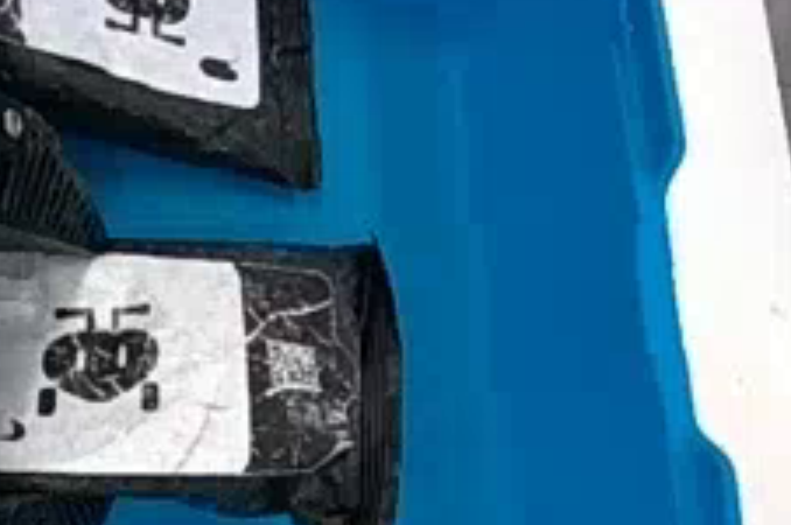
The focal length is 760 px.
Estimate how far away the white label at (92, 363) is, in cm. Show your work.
Real span: about 4.7 cm
Edges: (88, 475), (96, 261)
Apparent span = sqrt((96 - 88)^2 + (475 - 261)^2) = 214 px
Depth = focal length * real span / apparent span = 760 * 4.7 / 214 = 16.7 cm
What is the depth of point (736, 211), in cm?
34.8
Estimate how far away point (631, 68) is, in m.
0.23
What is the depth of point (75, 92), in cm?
18.6
